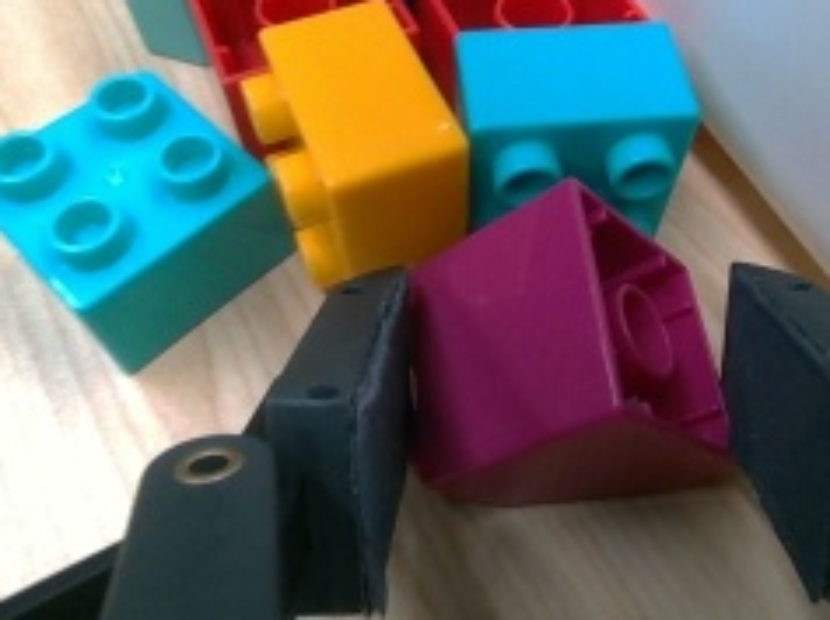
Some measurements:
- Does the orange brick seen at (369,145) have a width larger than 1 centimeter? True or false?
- true
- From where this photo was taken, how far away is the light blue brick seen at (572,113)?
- 10.1 centimeters
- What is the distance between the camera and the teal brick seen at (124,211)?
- 10.1 centimeters
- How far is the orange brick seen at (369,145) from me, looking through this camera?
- 9.6 centimeters
